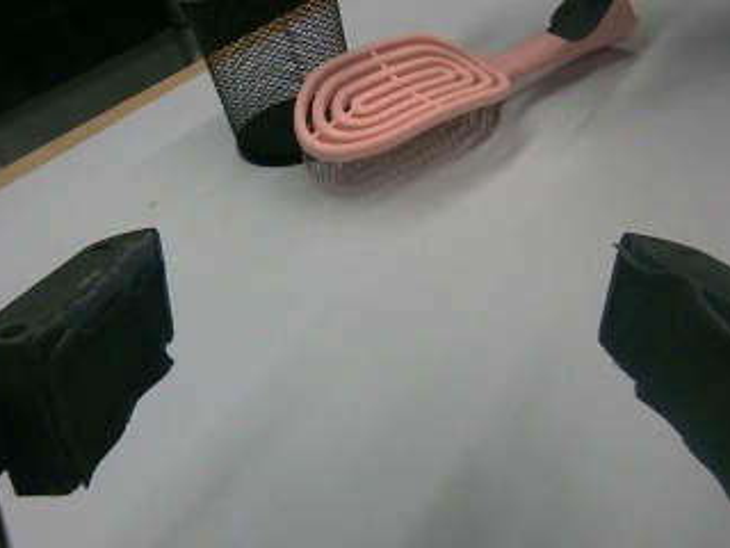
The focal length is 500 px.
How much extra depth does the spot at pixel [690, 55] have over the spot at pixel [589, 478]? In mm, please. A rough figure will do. 163 mm
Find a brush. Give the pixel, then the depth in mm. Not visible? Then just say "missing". [404, 103], 245 mm
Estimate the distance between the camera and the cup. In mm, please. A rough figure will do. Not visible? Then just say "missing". 259 mm
